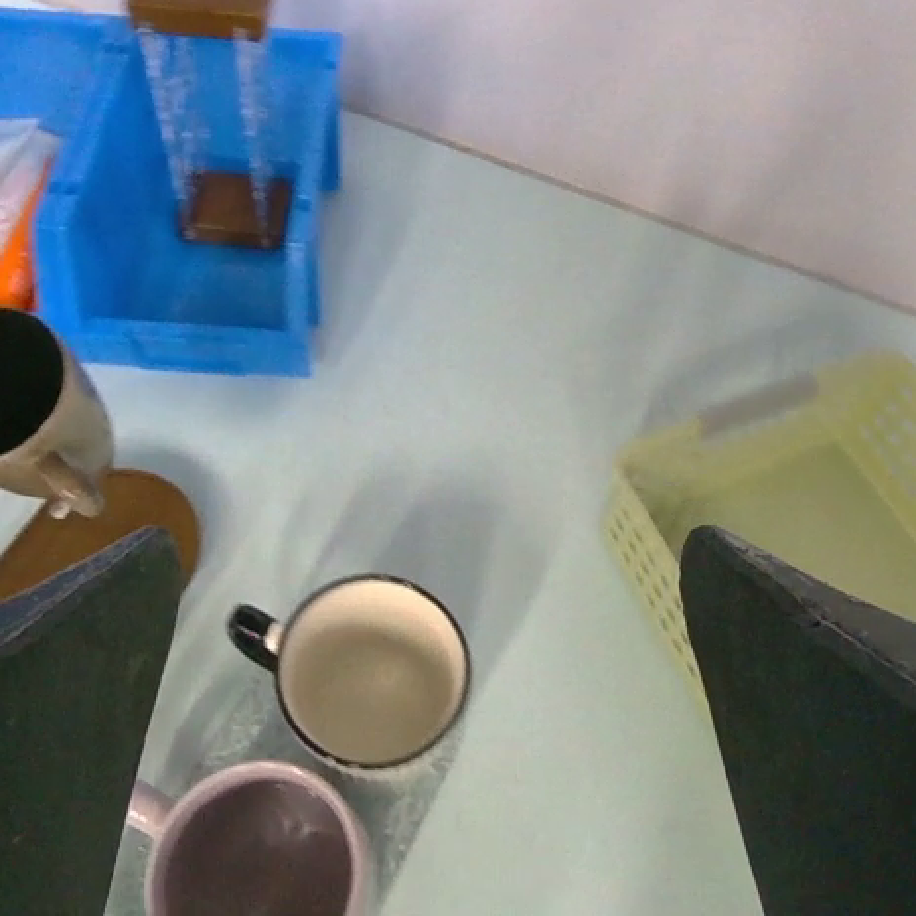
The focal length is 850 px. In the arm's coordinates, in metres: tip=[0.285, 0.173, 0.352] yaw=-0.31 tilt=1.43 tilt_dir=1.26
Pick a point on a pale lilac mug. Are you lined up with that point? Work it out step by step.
Pale lilac mug: pixel (263, 845)
Going straight down, the gripper lands at: (416, 820)
Gap right in the image ≈ -0.076 m
Gap up in the image ≈ -0.015 m
Image right, in the arm's axes = (cos(yaw), sin(yaw)) = (cos(-0.31), sin(-0.31)) = (0.952, -0.305)
Image up, in the arm's axes = (-sin(yaw), cos(yaw)) = (0.305, 0.952)
Move = gap right * image right + gap up * image up = -0.076 * (0.952, -0.305) + (-0.015) * (0.305, 0.952) = (-0.077, 0.009) m
New position = tip + move = (0.285, 0.173) + (-0.077, 0.009) = (0.208, 0.182) m
Length of the move = sqrt((-0.077)^2 + 0.009^2) = 0.078 m
Lined up (within 0.02 m)? 0.078 >= 0.02, so no
